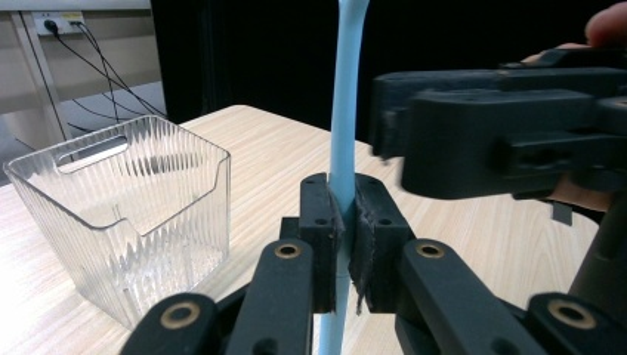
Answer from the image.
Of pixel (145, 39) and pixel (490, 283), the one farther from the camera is pixel (145, 39).
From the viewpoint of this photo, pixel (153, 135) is 0.274 m away.
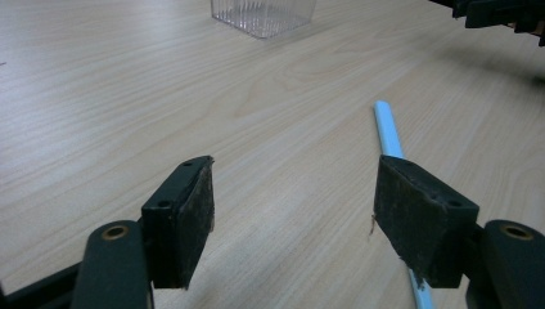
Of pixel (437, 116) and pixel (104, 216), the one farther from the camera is pixel (437, 116).
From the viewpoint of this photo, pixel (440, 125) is 0.231 m away.
